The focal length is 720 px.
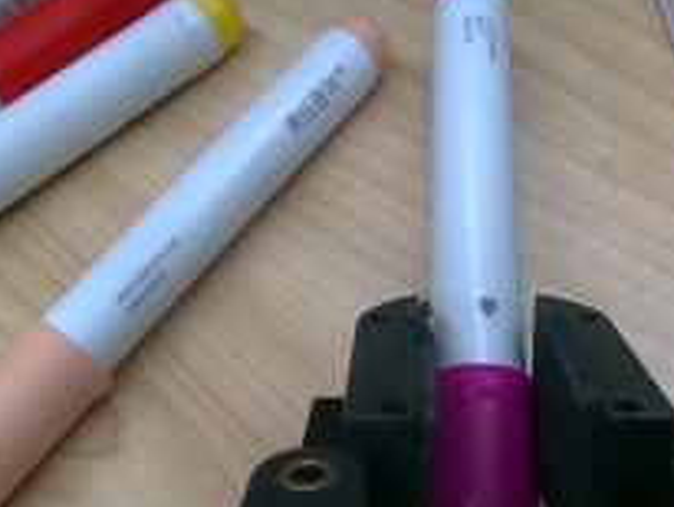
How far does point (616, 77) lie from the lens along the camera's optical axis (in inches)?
6.16

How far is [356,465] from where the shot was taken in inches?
2.63

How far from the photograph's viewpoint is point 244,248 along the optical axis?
0.14m

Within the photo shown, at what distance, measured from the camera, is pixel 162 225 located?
13.4cm

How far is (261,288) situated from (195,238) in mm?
16

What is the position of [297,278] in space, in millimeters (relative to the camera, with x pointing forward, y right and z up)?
(139, -7, -5)

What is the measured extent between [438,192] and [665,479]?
0.06 metres

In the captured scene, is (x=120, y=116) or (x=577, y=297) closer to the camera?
(x=577, y=297)

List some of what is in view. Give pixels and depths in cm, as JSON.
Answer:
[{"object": "peach marker", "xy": [120, 288], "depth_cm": 12.8}, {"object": "magenta marker", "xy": [475, 192], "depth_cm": 11.2}]

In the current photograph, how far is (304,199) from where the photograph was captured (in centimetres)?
14.9

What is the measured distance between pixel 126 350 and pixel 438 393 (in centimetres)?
6.3

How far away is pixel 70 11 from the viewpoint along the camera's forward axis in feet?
0.54

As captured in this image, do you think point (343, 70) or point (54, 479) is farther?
point (343, 70)

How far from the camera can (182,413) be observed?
0.420ft

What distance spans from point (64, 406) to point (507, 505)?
0.256ft

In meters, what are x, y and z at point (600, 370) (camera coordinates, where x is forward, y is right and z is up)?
(0.074, 0.029, -0.013)

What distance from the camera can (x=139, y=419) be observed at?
128 millimetres
